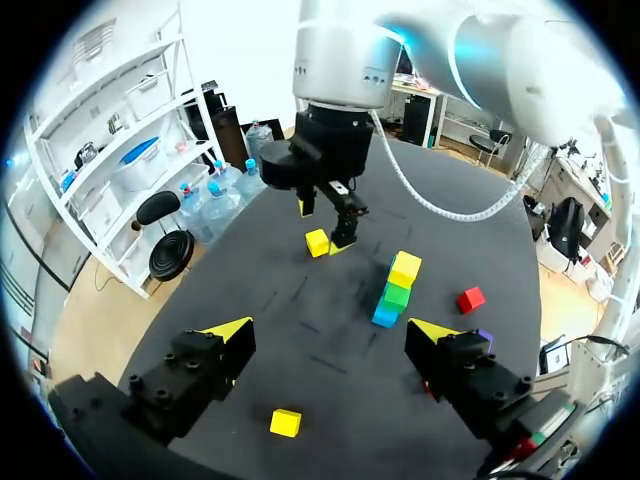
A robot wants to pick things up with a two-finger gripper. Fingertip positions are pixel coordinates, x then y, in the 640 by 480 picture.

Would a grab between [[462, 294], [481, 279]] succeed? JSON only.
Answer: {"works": false, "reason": "finger_hits_object"}

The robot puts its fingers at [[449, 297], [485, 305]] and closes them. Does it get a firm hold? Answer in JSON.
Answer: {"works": true}

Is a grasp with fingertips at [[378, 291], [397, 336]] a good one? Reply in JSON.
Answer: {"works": false, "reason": "finger_hits_object"}

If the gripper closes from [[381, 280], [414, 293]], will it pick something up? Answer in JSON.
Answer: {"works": true}

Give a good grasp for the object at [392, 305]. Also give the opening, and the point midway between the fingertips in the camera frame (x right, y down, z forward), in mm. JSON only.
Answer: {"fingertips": [[377, 282], [417, 295]], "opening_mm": 55, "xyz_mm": [84, 56, 248]}

